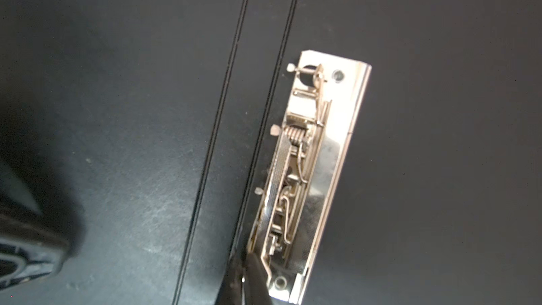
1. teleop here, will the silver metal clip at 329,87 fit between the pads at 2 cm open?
no
